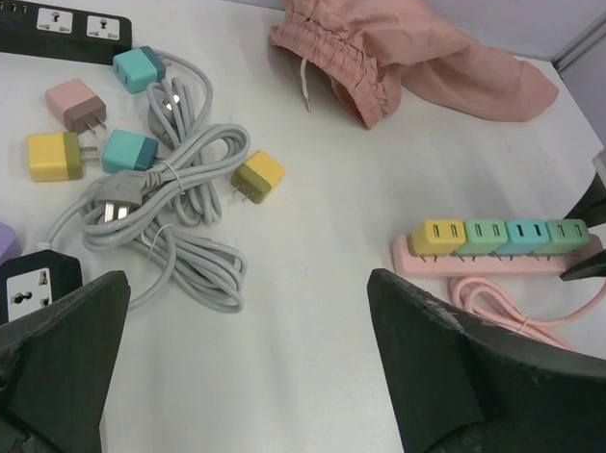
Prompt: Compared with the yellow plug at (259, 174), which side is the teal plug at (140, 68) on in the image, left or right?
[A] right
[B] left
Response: B

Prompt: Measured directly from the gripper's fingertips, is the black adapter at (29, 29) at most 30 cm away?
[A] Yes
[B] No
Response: B

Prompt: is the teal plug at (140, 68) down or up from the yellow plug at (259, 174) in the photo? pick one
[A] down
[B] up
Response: B

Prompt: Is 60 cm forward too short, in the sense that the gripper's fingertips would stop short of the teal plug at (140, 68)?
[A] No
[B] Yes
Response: A

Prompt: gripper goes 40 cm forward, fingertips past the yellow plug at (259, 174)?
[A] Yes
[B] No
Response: A

